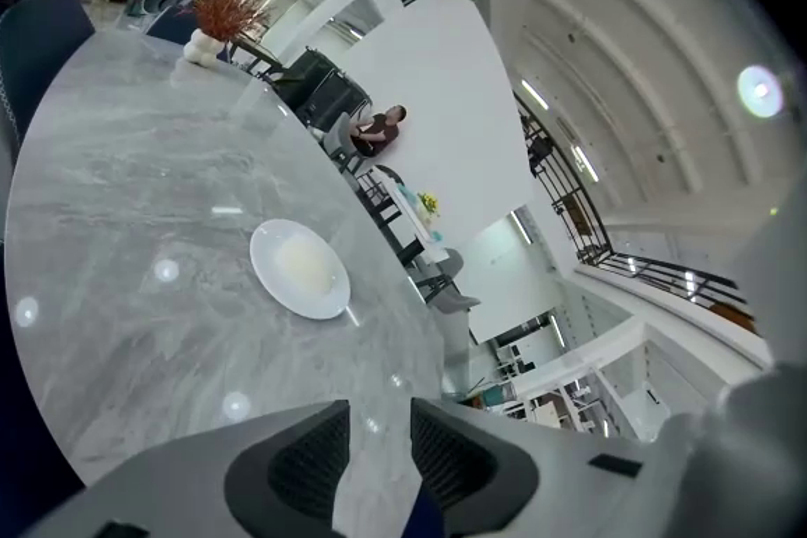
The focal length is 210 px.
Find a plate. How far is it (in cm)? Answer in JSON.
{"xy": [302, 266], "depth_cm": 27.7}
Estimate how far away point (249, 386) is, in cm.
15.1
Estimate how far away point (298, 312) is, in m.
0.232
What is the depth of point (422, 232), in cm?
115.0
